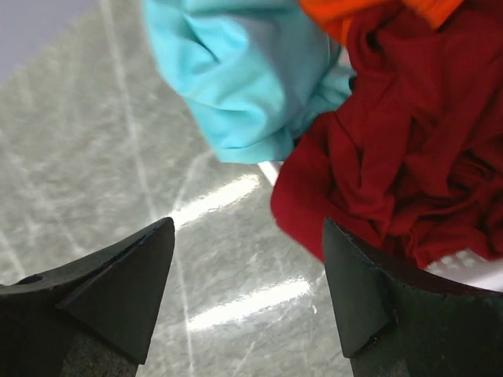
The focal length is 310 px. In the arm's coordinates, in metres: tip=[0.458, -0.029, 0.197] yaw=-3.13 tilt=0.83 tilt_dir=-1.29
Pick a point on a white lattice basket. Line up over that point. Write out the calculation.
White lattice basket: at (471, 270)
Where the gripper would land: (282, 203)
Error right in the image ≈ 0.131 m
Error up in the image ≈ -0.046 m
Image right, in the arm's axes = (cos(yaw), sin(yaw)) = (cos(-3.13), sin(-3.13)) = (-1.000, -0.012)
Image up, in the arm's axes = (-sin(yaw), cos(yaw)) = (0.012, -1.000)
Move = error right × image right + error up × image up = 0.131 × (-1.000, -0.012) + (-0.046) × (0.012, -1.000) = (-0.132, 0.044) m
New position = tip + move = (0.458, -0.029) + (-0.132, 0.044) = (0.326, 0.015) m
Length of the move = √((-0.132)² + 0.044²) = 0.139 m
Lined up to begin with (within 0.02 m)? 0.139 ≥ 0.02, so no
